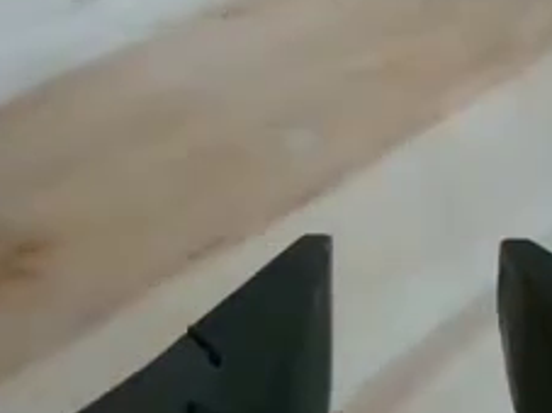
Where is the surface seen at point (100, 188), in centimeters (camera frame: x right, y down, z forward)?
(-2.9, -0.3, 13.5)

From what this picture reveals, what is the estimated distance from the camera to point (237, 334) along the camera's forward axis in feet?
0.251

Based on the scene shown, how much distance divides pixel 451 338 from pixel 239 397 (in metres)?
0.124

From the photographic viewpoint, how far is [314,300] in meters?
0.086

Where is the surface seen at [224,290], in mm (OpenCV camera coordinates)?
(-9, 15, 150)

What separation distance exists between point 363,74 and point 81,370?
0.074 m

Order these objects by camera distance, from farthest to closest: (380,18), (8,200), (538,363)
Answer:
(380,18)
(8,200)
(538,363)

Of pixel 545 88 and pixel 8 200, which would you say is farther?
pixel 545 88

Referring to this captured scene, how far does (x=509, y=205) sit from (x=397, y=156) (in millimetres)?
36

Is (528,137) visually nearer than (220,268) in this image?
No

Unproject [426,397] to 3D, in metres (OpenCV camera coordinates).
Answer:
(0.035, 0.043, 0.181)

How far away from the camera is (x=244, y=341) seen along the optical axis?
75 mm

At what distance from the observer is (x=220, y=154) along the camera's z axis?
0.143 metres

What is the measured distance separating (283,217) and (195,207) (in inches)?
0.71

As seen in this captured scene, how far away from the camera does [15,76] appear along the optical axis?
124 mm

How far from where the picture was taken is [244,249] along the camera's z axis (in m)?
0.150

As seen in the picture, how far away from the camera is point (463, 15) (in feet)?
0.527

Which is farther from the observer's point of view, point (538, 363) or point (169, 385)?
point (538, 363)

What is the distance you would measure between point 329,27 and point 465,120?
4.0 cm

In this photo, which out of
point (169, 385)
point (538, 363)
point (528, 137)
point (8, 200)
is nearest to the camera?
point (169, 385)

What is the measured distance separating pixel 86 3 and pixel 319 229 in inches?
2.43

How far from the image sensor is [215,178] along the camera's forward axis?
0.144 m

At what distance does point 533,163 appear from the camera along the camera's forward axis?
7.08 inches
